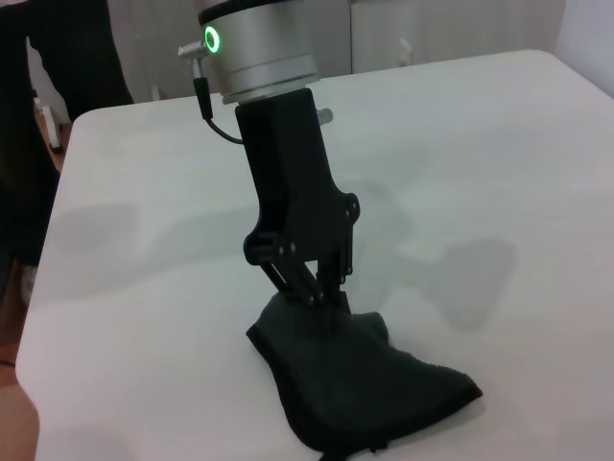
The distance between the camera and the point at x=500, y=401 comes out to 365 millimetres.
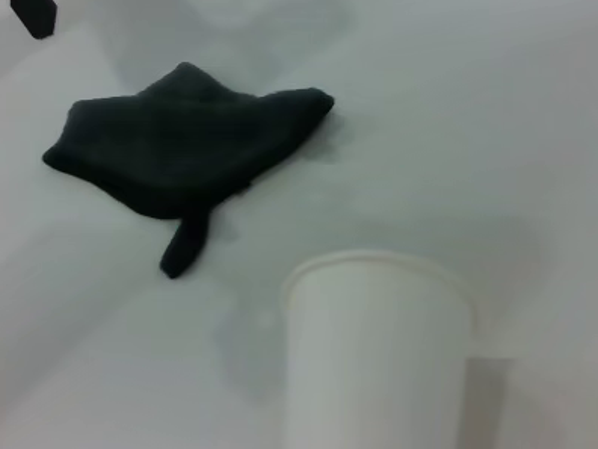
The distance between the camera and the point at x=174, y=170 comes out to 478 millimetres.
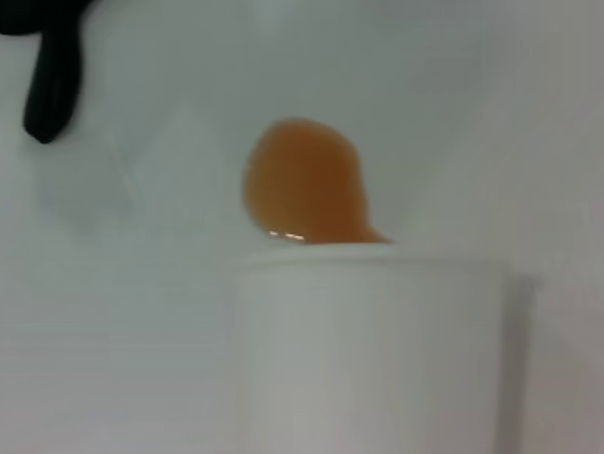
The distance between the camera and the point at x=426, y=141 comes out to 317 millimetres.
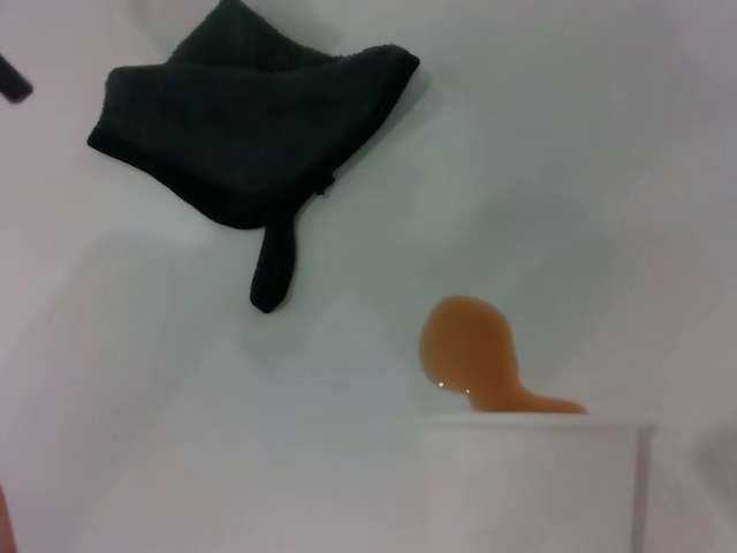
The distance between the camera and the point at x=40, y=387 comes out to 316 millimetres.
